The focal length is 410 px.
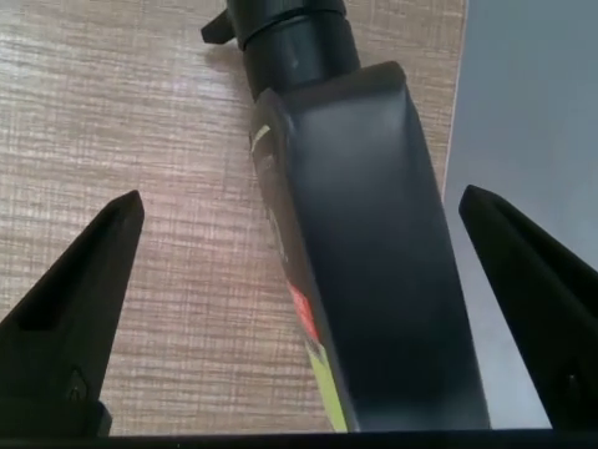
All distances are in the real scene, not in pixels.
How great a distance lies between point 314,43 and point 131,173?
0.084 metres

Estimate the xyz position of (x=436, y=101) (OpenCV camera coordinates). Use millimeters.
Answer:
(52, -47, 158)

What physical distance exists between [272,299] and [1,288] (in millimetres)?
97

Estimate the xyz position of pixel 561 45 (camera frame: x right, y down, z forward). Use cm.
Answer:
(62.8, -43.1, 102.6)

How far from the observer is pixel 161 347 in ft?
0.480

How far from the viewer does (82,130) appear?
137mm

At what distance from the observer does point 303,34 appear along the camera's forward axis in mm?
91

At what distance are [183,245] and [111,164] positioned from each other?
3.8cm

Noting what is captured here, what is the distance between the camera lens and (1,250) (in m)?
0.135

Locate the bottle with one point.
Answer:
(355,250)

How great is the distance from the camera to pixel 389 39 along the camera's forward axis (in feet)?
0.505

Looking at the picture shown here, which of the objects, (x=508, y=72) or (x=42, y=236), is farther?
(x=508, y=72)

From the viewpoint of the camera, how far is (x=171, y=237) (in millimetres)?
145

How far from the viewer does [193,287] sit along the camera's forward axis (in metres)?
0.147

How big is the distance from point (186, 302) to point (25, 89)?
9.4 cm

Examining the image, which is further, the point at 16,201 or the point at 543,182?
the point at 543,182

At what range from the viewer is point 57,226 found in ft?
0.451
